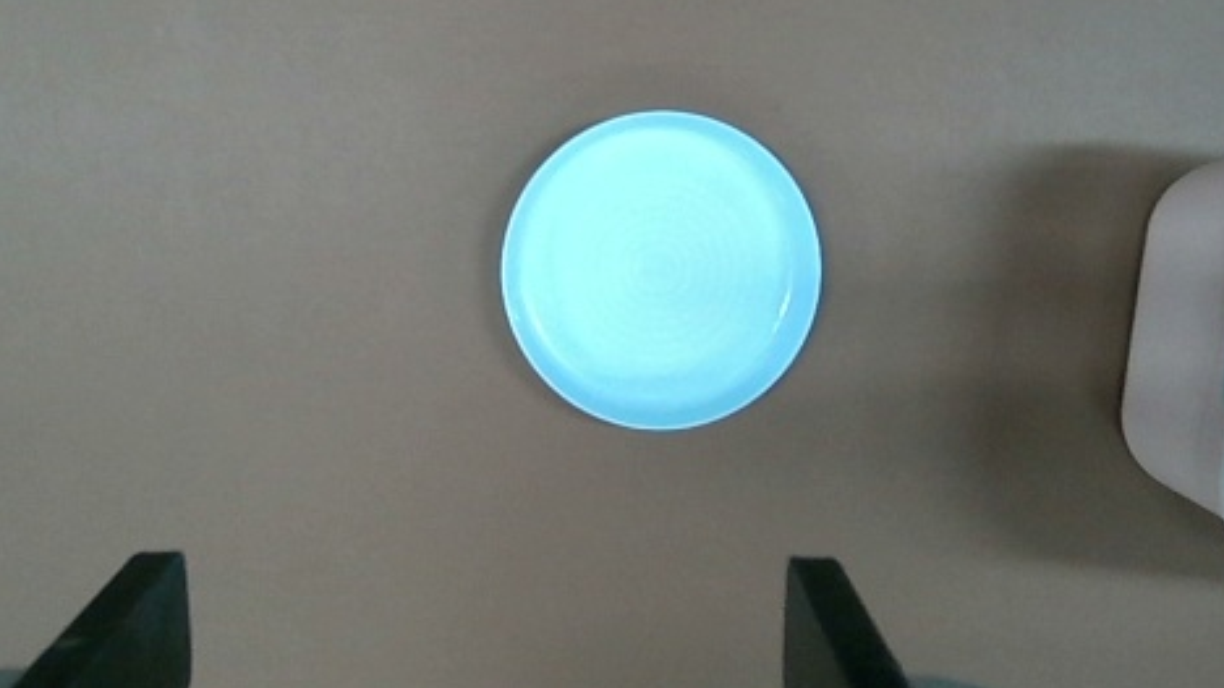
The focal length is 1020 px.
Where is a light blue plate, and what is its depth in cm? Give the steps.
Pixel: (660, 257)
Edges: (503, 270), (819, 270)
Size in the image = 819 − 503 = 316 px
Actual size ≈ 18.6 cm
Distance = focal length × actual size / size in the image = 1020 × 18.6 / 316 = 60.0 cm
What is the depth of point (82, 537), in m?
0.611
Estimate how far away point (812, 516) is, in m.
0.616
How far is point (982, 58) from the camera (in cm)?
60.8
